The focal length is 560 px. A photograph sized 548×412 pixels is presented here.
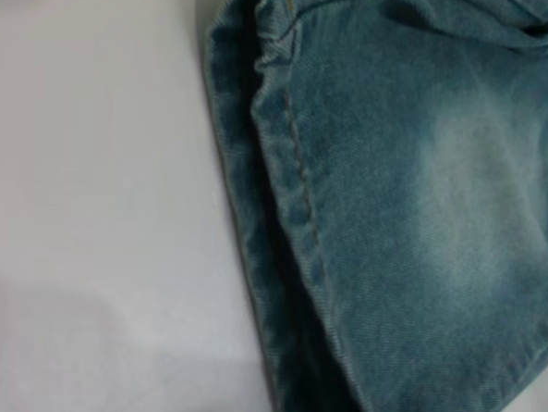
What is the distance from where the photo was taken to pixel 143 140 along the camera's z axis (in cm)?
13.3

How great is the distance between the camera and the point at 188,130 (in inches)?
5.63

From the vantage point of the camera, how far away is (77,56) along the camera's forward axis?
0.122m

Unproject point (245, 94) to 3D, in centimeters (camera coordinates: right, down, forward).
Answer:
(-0.8, -3.1, 15.8)

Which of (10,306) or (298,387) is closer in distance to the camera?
(10,306)

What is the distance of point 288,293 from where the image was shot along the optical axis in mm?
166

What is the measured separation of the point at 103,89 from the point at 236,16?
0.154 feet

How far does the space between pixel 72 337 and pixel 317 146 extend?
9.7 cm

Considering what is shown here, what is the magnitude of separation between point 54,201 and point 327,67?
106mm

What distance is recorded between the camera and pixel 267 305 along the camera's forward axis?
160 millimetres

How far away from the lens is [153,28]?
5.39 inches

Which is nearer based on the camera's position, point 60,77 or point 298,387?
point 60,77

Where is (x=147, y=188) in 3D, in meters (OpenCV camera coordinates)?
(-0.030, -0.004, 0.133)

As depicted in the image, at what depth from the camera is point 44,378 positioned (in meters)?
0.113

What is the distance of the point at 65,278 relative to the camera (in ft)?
0.384

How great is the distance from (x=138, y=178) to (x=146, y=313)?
32mm

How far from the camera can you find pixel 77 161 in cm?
12.0

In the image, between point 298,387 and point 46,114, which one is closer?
point 46,114

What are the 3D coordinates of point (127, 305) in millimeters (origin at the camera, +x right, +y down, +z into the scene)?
(-33, 22, 128)

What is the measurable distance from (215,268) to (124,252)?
1.11 inches

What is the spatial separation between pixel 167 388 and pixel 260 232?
1.91 inches
